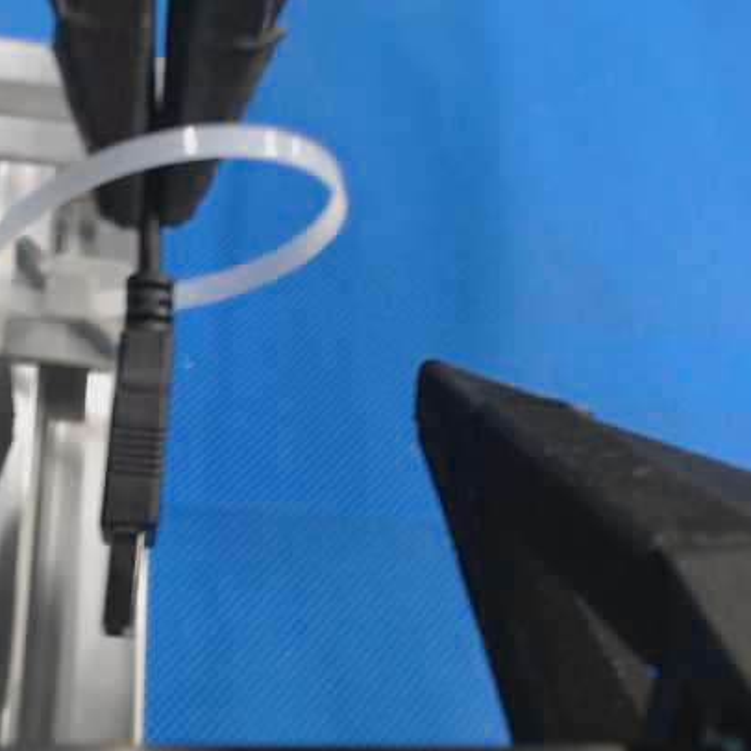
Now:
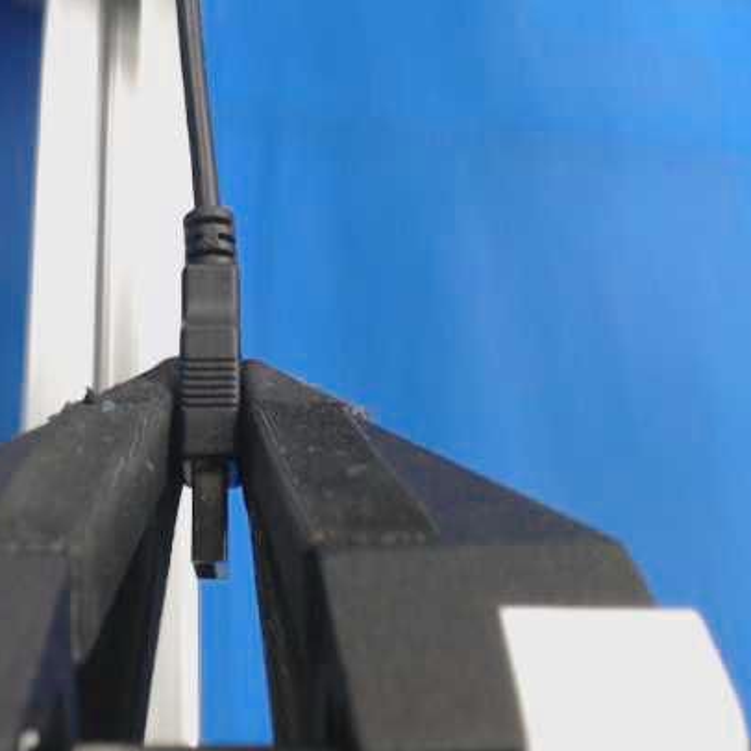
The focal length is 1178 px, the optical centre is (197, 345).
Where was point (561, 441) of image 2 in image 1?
out of view
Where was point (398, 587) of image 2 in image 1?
on the gripper
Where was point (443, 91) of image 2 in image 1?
hidden
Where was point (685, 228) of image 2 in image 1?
out of view
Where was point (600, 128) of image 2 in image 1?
hidden
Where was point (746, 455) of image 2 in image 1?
out of view
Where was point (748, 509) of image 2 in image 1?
out of view
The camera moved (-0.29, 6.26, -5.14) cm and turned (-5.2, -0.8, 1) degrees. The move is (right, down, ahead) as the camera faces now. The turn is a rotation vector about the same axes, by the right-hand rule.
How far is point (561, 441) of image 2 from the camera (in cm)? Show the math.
Match in image 1: out of view, so can't triangulate
Depth: about 23.2 cm
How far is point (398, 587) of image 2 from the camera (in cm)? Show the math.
Match in image 1: it moves with the camera, so can't triangulate
Depth: about 7.2 cm
